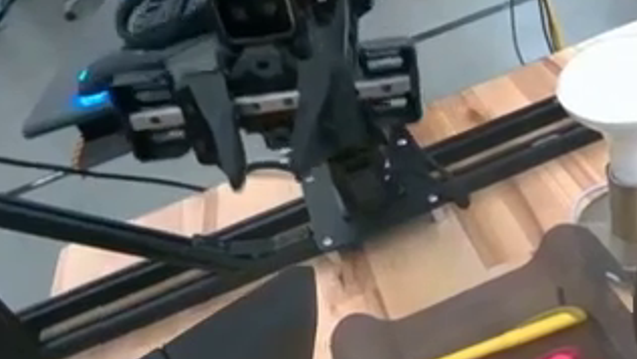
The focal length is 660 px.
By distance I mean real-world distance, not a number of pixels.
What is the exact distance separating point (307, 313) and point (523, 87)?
0.691 metres

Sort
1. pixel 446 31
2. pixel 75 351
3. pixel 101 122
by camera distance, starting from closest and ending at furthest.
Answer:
pixel 75 351 → pixel 101 122 → pixel 446 31

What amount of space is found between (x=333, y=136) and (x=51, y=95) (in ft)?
2.422

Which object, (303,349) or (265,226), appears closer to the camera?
(303,349)

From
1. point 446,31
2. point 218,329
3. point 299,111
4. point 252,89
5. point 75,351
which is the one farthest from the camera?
point 446,31

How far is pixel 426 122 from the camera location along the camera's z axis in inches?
29.41

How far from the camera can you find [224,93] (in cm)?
38.4

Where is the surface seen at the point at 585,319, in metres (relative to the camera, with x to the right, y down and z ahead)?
(0.202, 0.106, 0.467)

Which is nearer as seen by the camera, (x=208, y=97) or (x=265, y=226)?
(x=208, y=97)

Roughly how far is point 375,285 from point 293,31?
26.6 centimetres

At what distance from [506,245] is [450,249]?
52mm

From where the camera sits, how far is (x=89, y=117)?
949mm

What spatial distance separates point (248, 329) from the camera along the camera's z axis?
0.264 ft

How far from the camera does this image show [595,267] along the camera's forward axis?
435mm

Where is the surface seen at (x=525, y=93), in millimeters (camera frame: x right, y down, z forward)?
(238, -99, 724)

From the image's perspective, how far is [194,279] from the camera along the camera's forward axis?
26.05 inches

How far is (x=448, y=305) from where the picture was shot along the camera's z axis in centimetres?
50.6

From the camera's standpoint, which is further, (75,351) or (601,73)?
(75,351)

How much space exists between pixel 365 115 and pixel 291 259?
0.254 meters

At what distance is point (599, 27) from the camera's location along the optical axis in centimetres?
244.9

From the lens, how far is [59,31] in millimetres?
4419

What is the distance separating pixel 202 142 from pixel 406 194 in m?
0.269

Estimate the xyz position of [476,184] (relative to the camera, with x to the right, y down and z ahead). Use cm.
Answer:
(15.6, 0.5, 62.6)
